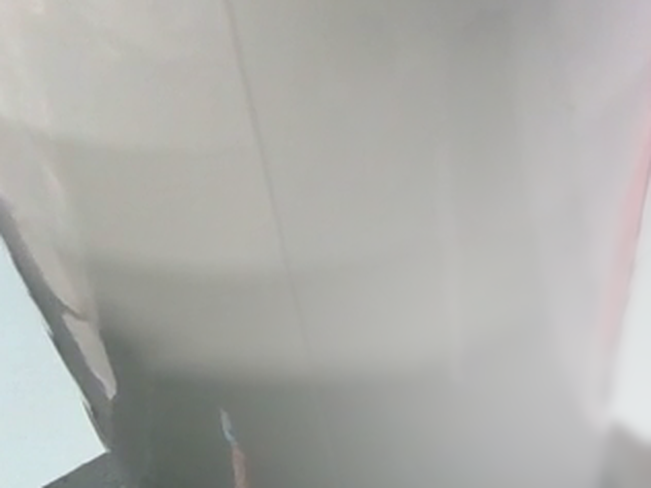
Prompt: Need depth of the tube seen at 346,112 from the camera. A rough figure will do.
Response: 0.05 m

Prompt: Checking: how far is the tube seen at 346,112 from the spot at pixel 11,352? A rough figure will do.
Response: 0.30 m

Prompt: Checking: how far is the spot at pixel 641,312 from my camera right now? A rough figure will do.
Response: 0.38 m

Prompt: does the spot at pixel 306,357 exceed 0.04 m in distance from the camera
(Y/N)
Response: Y

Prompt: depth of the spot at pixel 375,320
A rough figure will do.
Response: 0.06 m

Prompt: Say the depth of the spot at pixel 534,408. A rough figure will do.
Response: 0.07 m

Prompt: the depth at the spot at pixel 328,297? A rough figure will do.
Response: 0.06 m

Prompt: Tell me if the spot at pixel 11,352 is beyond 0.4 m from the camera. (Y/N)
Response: N

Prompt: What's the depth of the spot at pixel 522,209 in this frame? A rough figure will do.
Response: 0.06 m

